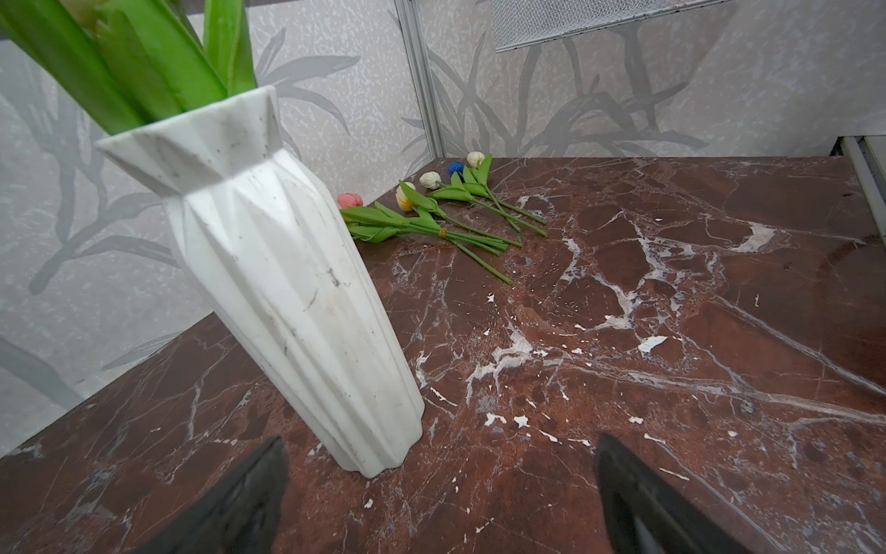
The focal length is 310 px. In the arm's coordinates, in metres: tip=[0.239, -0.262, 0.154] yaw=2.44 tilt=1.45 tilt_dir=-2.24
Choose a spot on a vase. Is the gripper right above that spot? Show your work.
Vase: pixel (287, 287)
Where the gripper would land: below the image
Gap right in the image ≈ -0.070 m
Gap up in the image ≈ 0.074 m
Image right, in the arm's axes = (cos(yaw), sin(yaw)) = (cos(2.44), sin(2.44)) = (-0.764, 0.645)
Image up, in the arm's axes = (-sin(yaw), cos(yaw)) = (-0.645, -0.764)
Move = gap right * image right + gap up * image up = -0.070 * (-0.764, 0.645) + 0.074 * (-0.645, -0.764) = (0.006, -0.102) m
New position = tip + move = (0.239, -0.262) + (0.006, -0.102) = (0.245, -0.364) m
Distance to move = sqrt(0.006^2 + (-0.102)^2) = 0.102 m
Lined up (within 0.02 m)? 0.102 >= 0.02, so no
